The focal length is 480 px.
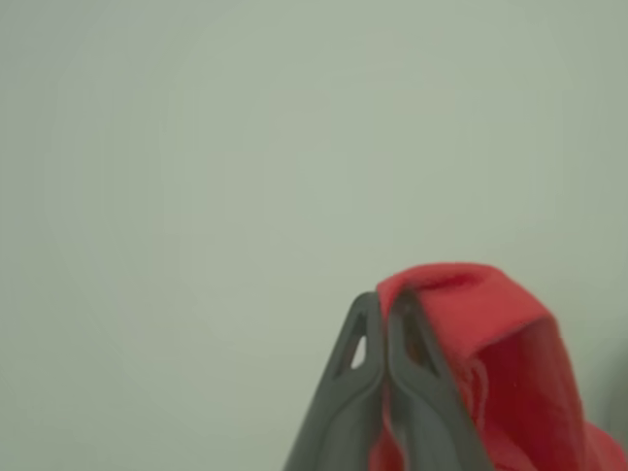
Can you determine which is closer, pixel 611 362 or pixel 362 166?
pixel 362 166

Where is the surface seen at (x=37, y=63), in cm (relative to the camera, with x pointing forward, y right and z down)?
(39.4, -20.8, -13.1)

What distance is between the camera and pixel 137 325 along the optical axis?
433mm

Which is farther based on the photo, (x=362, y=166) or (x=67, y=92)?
(x=362, y=166)

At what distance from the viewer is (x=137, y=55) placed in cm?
41.5

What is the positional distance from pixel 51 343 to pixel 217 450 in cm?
17.2

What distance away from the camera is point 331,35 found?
0.465 meters

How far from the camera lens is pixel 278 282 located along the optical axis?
46.9cm

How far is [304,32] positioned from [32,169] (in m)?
0.256

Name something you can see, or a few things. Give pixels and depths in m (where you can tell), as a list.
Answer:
- pale wall (160, 146): 0.426 m
- red garment (523, 378)

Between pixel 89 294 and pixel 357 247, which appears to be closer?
pixel 89 294

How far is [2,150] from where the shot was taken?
39.2 centimetres

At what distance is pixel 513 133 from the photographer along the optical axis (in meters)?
0.545

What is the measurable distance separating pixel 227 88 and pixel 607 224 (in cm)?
52.7

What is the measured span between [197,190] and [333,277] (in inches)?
6.04

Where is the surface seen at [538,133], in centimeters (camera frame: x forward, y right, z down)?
(55.7, 27.8, -12.7)

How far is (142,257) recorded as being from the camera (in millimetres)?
429

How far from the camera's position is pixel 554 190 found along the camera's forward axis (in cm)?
57.5
